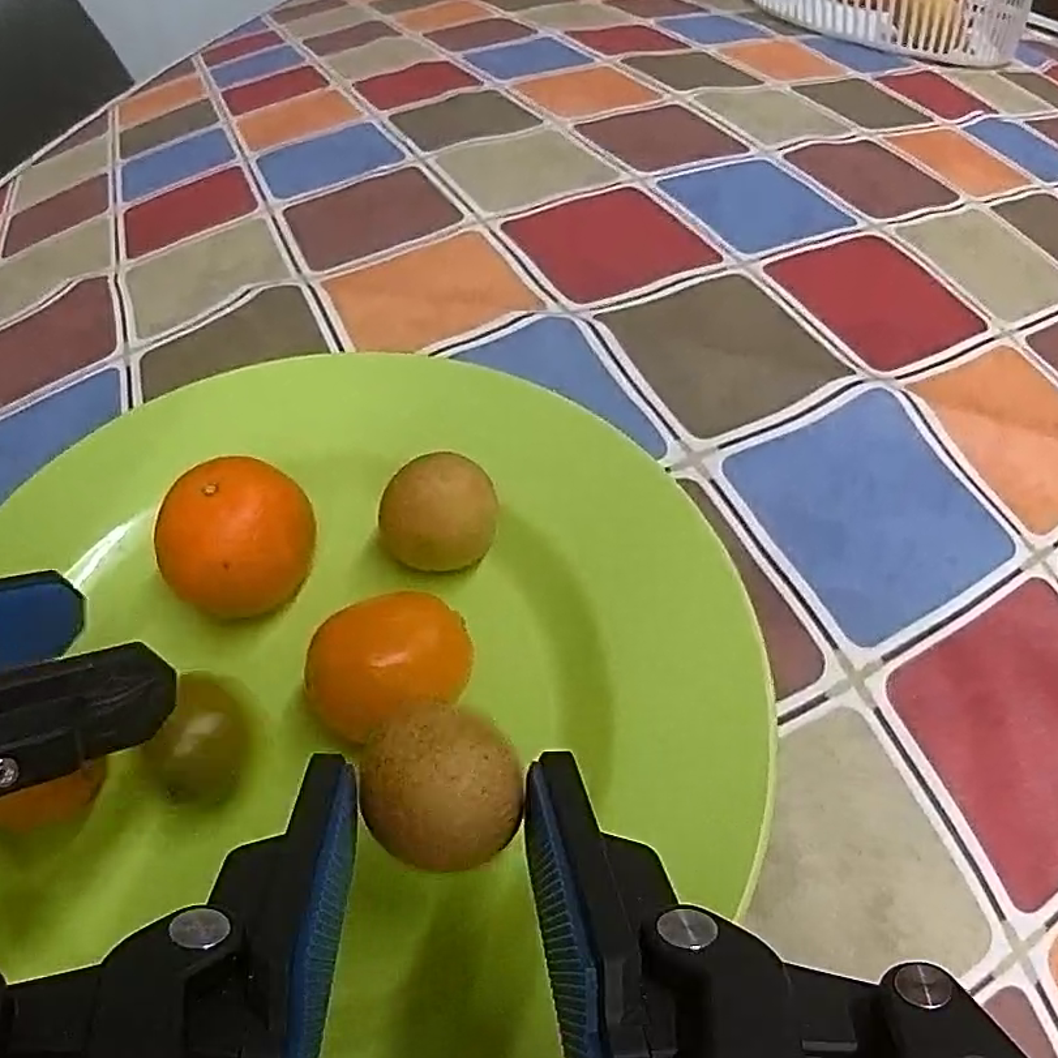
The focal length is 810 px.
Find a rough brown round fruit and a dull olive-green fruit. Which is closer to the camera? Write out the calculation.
Rough brown round fruit: pixel (442, 784), depth ≈ 11.2 cm
Dull olive-green fruit: pixel (201, 739), depth ≈ 16.0 cm
Comparison: 11.2 < 16.0
Closer: rough brown round fruit
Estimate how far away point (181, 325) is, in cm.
29.8
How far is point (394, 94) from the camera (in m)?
0.423
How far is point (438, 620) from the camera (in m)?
0.163
